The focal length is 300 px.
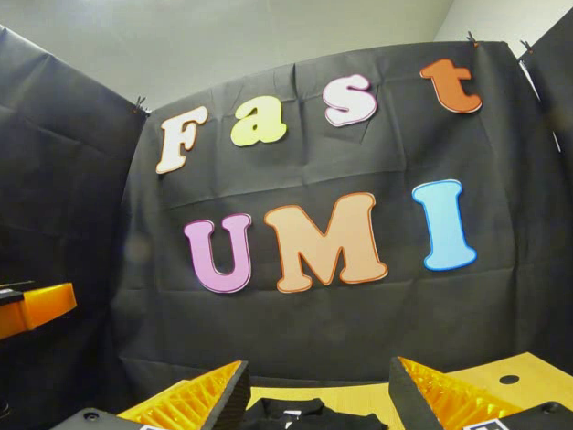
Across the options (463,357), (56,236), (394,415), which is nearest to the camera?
(394,415)

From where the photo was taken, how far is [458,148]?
835mm

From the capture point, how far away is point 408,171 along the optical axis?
87.9 centimetres

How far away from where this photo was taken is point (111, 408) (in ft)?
2.820

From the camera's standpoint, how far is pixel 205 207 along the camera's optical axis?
110.1cm

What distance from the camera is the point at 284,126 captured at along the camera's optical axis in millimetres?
1073

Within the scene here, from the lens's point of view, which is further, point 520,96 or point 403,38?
point 403,38

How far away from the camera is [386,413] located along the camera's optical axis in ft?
1.619

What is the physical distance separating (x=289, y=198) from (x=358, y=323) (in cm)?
50.0

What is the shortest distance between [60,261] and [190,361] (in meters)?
0.658

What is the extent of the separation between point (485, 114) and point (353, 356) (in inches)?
39.59

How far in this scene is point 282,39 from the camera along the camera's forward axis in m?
1.194

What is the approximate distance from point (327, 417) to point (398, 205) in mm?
688

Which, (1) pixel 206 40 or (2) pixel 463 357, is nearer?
(2) pixel 463 357

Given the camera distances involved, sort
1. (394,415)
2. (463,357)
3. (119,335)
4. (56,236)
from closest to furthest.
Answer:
(394,415), (463,357), (56,236), (119,335)

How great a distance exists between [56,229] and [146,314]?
53.9cm

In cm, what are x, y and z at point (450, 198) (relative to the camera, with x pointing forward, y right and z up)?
(81.0, 48.6, 6.9)

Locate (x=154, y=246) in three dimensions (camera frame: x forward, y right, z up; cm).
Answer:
(113.4, -53.4, -12.8)

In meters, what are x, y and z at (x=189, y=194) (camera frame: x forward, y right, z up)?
(1.140, -0.378, 0.100)

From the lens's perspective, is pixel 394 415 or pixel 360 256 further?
pixel 360 256

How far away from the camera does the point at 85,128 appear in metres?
1.009

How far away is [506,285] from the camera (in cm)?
67.3

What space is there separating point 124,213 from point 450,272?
51.53 inches
